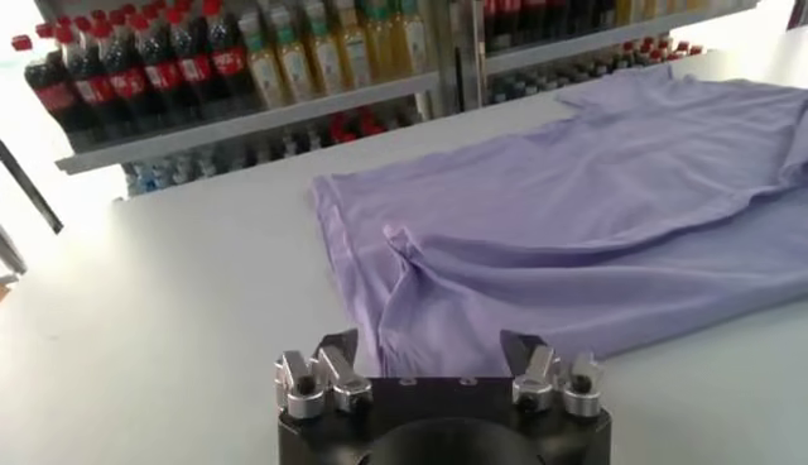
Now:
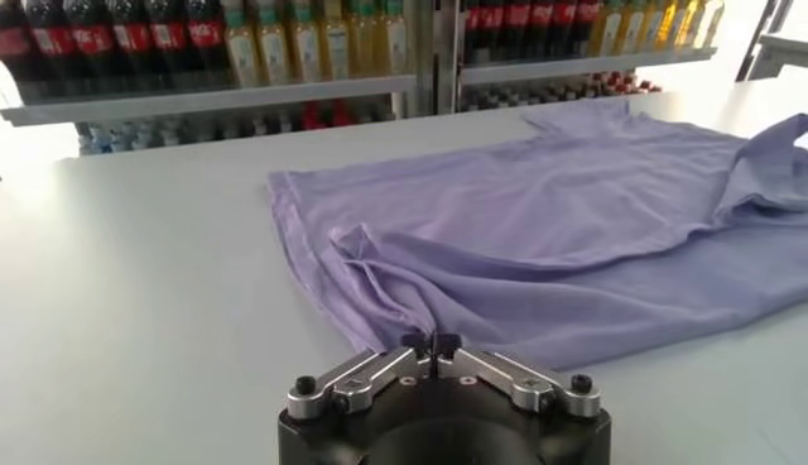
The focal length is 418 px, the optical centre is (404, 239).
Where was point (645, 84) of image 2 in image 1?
[683, 45]
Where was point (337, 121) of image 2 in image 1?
[365, 129]
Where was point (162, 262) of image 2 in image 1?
[212, 291]
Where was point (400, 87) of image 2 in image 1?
[424, 86]
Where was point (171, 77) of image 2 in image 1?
[201, 109]
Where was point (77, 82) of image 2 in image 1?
[118, 126]
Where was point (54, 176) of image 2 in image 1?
[109, 216]
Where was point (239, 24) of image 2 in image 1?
[259, 47]
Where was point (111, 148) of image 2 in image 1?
[155, 183]
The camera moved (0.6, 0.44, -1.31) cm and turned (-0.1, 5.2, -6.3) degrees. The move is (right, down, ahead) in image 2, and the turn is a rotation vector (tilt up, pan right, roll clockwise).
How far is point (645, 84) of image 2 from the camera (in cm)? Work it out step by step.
Match in image 1: (683, 45)
Lens distortion: small
Without the rotation = (683, 45) rotated by (0.1, -5.2, 6.3) degrees = (649, 83)
Shift in x = 649 - 645 = 4 px, too small to triangulate
Depth by eye ≈ 134.9 cm
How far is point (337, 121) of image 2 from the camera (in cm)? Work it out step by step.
Match in image 1: (365, 129)
Lens distortion: small
Without the rotation = (365, 129) rotated by (0.1, -5.2, 6.3) degrees = (339, 121)
Shift in x = 339 - 337 = 2 px, too small to triangulate
Depth by eye ≈ 111.2 cm
